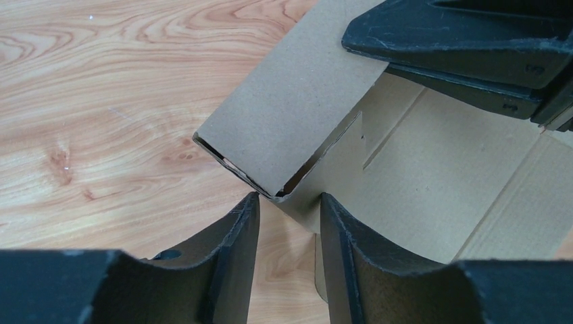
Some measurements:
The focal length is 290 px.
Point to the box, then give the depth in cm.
x=290, y=115, 13.3 centimetres
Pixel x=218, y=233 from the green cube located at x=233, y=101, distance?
no green cube in this image
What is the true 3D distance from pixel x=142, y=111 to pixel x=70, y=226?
9.5 centimetres
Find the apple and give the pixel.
no apple in view
